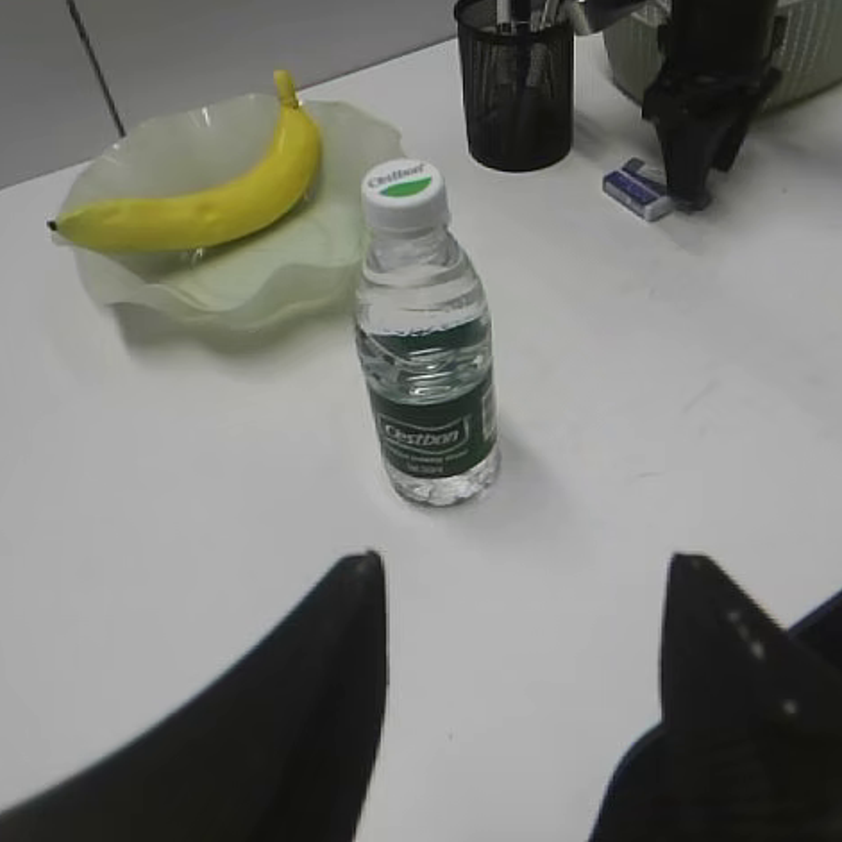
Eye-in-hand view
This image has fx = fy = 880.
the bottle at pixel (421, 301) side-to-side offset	left 37 mm
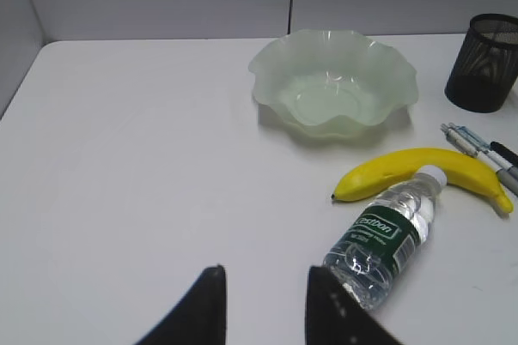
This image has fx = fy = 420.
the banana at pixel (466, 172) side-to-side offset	right 225 mm
